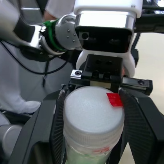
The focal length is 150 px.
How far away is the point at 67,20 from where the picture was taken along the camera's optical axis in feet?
0.822

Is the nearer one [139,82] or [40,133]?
[40,133]

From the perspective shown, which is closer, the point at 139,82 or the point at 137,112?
the point at 137,112

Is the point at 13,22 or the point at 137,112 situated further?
the point at 13,22

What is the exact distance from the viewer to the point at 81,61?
0.526ft

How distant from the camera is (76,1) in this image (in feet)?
0.345

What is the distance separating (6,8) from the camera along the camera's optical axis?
260 mm

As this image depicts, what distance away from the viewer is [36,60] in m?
0.346

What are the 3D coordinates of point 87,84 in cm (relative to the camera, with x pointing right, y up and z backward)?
(0.4, -0.2, -13.5)

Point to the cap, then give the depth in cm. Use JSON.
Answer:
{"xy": [94, 109], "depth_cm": 9.2}

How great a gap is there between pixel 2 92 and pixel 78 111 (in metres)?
0.906

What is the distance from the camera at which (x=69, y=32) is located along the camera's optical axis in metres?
0.259

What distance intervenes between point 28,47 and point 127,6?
0.261 m

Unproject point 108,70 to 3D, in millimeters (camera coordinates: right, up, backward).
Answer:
(22, 10, -133)

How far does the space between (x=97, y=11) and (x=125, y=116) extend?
0.229 ft

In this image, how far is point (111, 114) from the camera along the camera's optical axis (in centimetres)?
9.1

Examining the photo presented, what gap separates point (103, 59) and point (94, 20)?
4.4 cm

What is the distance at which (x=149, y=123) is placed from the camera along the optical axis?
6.3cm
